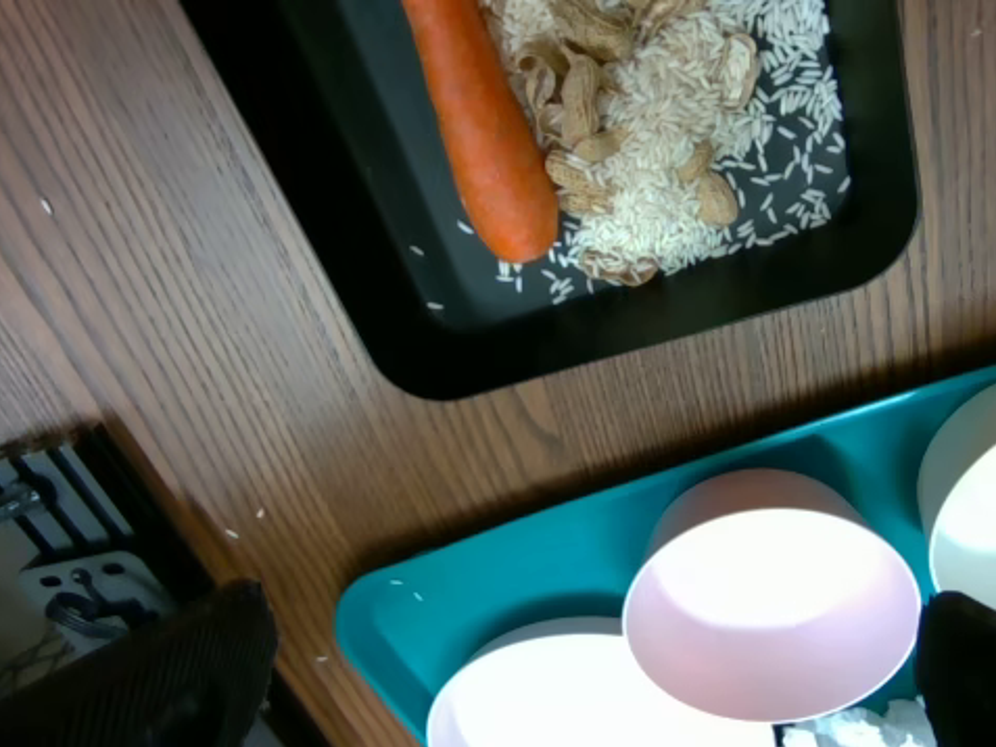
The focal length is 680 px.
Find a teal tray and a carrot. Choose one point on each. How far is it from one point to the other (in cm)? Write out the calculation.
Teal tray: pixel (546, 566), depth ~ 32.9 cm
Carrot: pixel (495, 157), depth ~ 21.6 cm
Gap across the image ~ 16.2 cm
Depth gap = 32.9 - 21.6 = 11.3 cm
Straight-line distance = sqrt(gap across the image**2 + depth gap**2) = sqrt(16.2**2 + 11.3**2) = 19.8 cm
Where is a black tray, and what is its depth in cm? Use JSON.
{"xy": [314, 55], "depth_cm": 22.7}
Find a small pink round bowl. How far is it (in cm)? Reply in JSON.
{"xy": [773, 595], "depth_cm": 32.3}
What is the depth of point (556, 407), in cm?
29.1
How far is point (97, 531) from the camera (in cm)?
31.0
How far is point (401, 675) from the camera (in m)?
0.364
